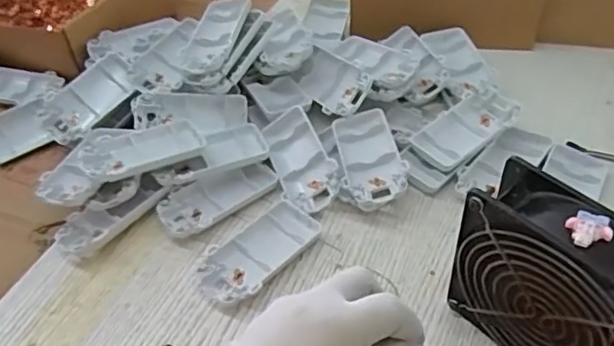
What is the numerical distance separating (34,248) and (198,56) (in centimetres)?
21.1

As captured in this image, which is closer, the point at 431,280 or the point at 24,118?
the point at 431,280

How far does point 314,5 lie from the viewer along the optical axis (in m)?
0.622

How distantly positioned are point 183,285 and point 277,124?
160 millimetres

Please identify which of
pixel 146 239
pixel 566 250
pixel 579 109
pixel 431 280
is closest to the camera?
pixel 566 250

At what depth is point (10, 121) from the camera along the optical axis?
0.545m

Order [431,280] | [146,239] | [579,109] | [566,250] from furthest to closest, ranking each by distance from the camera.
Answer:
[579,109]
[146,239]
[431,280]
[566,250]

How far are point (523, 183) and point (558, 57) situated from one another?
0.291 metres

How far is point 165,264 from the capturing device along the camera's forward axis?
0.448m

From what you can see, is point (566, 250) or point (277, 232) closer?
point (566, 250)

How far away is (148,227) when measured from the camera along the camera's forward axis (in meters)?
0.468

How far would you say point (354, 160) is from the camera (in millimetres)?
468

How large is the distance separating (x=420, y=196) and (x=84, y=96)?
0.317 meters

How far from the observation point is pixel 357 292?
327 mm

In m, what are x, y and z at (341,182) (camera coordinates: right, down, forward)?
(0.027, 0.007, 0.456)

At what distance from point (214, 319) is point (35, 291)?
14.1cm

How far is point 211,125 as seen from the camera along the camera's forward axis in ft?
1.674

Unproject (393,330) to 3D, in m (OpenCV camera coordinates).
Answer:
(0.047, 0.085, 0.315)

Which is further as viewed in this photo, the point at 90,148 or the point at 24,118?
the point at 24,118

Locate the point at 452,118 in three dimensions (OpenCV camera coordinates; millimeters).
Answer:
(124, -47, 495)

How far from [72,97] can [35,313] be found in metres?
0.203

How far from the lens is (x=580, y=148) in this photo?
47.7 cm

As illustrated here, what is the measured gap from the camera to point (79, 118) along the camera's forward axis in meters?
0.533
